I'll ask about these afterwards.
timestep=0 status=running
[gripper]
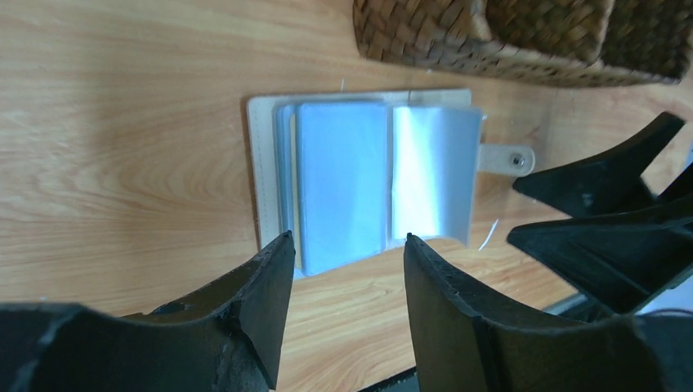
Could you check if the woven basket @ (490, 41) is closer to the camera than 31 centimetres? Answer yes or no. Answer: Yes.
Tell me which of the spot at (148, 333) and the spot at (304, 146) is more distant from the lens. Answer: The spot at (304, 146).
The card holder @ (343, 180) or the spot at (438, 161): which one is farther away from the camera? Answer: The spot at (438, 161).
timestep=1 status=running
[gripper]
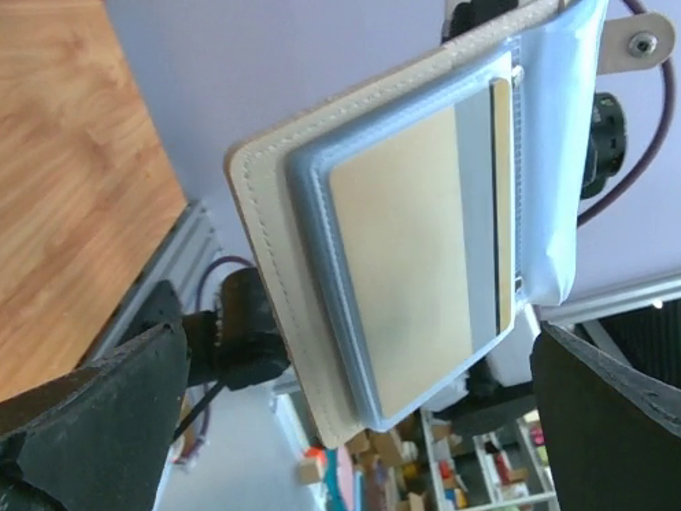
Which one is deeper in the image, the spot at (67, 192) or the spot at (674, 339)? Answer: The spot at (674, 339).
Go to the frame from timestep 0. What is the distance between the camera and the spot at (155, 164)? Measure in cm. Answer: About 15.6 centimetres.
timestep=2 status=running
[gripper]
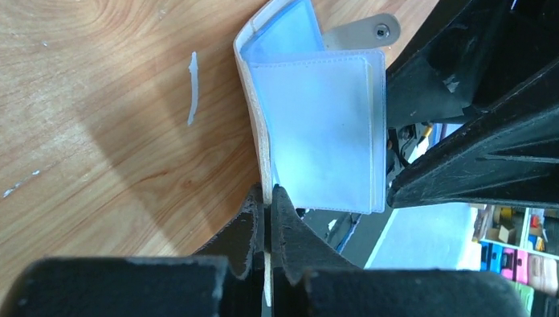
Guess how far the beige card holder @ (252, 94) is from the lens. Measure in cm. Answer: About 14.2 centimetres.
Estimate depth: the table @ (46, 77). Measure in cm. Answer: About 11.3 centimetres.
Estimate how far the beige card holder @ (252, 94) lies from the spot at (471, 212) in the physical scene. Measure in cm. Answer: About 79.3 centimetres.
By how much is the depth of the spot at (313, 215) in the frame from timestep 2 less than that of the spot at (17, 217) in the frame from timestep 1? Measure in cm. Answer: 14.7 centimetres.
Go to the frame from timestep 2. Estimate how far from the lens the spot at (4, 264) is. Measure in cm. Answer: About 11.0 centimetres.
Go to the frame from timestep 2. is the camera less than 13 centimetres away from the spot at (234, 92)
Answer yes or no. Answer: No.
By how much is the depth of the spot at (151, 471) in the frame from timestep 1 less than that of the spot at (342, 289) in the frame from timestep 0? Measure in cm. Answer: 11.1 centimetres.
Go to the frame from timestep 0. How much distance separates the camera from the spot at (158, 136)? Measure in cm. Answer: About 15.3 centimetres.
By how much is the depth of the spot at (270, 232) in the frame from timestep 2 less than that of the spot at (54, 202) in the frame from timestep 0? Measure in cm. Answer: 4.0 centimetres.
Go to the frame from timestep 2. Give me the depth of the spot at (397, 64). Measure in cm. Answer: About 15.6 centimetres.
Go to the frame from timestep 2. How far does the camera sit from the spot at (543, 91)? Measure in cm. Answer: About 11.2 centimetres.
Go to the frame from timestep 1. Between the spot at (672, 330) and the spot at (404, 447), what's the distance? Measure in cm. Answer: About 224.1 centimetres.
